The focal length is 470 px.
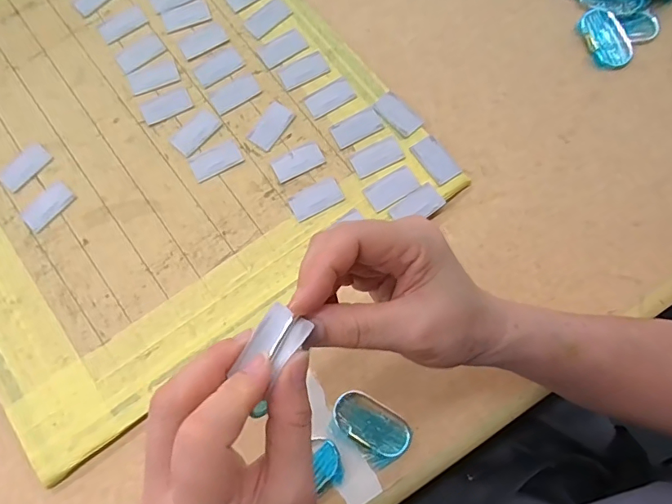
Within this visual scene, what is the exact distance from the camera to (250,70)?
16.40 inches

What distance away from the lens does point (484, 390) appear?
34.4 centimetres

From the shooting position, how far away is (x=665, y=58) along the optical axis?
42.0 centimetres

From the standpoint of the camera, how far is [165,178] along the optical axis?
0.393m

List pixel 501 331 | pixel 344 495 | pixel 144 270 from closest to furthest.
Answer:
pixel 501 331, pixel 344 495, pixel 144 270

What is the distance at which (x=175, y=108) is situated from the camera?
16.08 inches

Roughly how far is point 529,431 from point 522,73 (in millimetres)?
362

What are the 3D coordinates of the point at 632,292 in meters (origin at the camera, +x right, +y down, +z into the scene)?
(0.228, 0.031, 0.356)

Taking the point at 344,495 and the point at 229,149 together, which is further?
the point at 229,149

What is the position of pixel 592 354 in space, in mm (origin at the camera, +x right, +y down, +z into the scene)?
(157, 62, 283)

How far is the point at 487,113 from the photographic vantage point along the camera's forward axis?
16.11 inches

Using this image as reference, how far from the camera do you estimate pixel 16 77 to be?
42.2cm

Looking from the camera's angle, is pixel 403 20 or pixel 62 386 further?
pixel 403 20

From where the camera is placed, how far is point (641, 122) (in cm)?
40.2

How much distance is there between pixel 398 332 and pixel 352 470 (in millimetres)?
154

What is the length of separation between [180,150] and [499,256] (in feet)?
0.909

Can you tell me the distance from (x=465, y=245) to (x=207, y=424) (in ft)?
0.839

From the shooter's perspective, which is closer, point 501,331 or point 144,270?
point 501,331

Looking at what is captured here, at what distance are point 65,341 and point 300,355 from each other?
9.30 inches

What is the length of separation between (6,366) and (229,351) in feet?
0.806

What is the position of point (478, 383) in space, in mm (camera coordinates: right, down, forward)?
(106, 98, 345)

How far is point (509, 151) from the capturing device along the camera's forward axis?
15.70 inches

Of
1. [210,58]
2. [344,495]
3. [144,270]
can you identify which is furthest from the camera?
[210,58]
